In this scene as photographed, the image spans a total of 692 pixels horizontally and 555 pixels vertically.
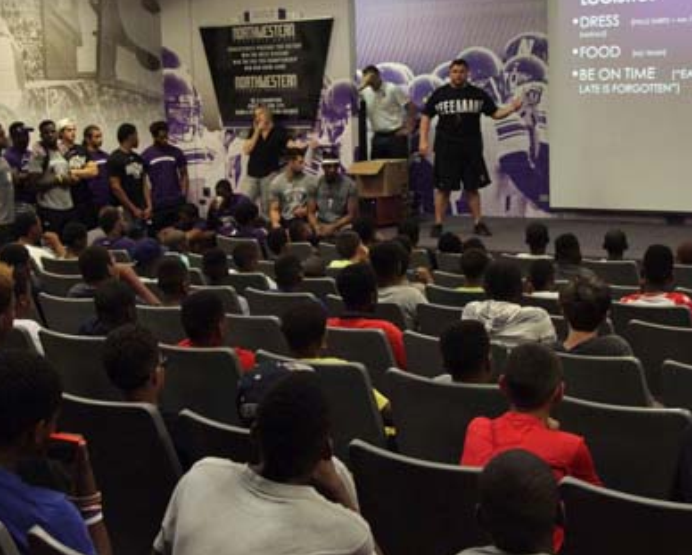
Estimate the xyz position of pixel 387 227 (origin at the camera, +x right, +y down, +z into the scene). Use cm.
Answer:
(47, -56, 1321)

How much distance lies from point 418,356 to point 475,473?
217 centimetres

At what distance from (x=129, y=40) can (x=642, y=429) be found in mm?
12419

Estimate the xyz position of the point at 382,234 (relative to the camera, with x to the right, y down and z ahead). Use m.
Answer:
(0.40, -0.47, 12.99)

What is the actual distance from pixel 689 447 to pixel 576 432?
0.67 m

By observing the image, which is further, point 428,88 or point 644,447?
point 428,88

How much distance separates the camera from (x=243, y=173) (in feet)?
48.1

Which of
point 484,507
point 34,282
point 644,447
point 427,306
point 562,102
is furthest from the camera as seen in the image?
point 562,102

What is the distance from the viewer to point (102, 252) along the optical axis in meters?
6.07

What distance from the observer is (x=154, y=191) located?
499 inches

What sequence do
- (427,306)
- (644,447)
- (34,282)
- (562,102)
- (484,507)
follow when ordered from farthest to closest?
1. (562,102)
2. (34,282)
3. (427,306)
4. (644,447)
5. (484,507)

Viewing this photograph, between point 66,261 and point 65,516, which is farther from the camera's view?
point 66,261

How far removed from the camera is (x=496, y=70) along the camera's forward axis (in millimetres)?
14134

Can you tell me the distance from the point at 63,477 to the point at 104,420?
0.65 m

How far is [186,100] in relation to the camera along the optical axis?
1499cm

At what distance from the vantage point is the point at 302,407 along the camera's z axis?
2.56 metres

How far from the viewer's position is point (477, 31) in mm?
14207

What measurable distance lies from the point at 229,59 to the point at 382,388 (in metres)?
9.97

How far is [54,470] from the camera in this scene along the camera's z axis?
9.33 ft

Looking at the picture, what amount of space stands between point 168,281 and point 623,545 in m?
3.49

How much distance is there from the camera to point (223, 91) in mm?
14458

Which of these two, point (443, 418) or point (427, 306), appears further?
point (427, 306)

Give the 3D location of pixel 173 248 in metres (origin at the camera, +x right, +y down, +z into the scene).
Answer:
(-1.28, -0.21, 8.80)
